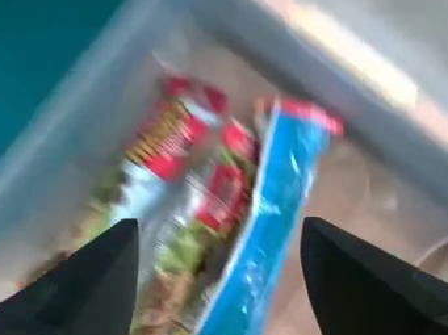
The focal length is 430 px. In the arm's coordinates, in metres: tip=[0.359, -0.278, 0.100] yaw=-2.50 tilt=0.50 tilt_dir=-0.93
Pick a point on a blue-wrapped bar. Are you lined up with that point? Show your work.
Blue-wrapped bar: at (259, 229)
Going straight down, the gripper lands at: (206, 227)
Offset right in the image ≈ 0.021 m
Offset up in the image ≈ -0.001 m
Image right, in the arm's axes = (cos(yaw), sin(yaw)) = (cos(-2.50), sin(-2.50)) = (-0.801, -0.598)
Image up, in the arm's axes = (-sin(yaw), cos(yaw)) = (0.598, -0.801)
Move = offset right * image right + offset up * image up = 0.021 * (-0.801, -0.598) + (-0.001) * (0.598, -0.801) = (-0.017, -0.012) m
Target = tip + move = (0.359, -0.278) + (-0.017, -0.012) = (0.342, -0.290) m
Distance to move = sqrt((-0.017)^2 + (-0.012)^2) = 0.021 m
Lined up (within 0.02 m)? 0.021 >= 0.02, so no
